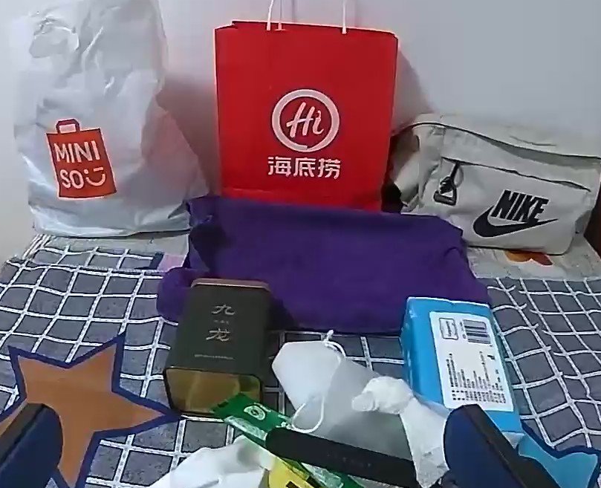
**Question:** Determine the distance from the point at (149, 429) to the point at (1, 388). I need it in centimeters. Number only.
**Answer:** 16

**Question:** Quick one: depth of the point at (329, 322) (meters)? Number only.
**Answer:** 0.47

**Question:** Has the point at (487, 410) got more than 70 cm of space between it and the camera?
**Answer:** No

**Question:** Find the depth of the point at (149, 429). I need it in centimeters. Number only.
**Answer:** 35

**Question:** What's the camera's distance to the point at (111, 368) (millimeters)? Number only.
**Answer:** 404

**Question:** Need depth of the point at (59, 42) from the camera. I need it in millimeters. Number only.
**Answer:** 426

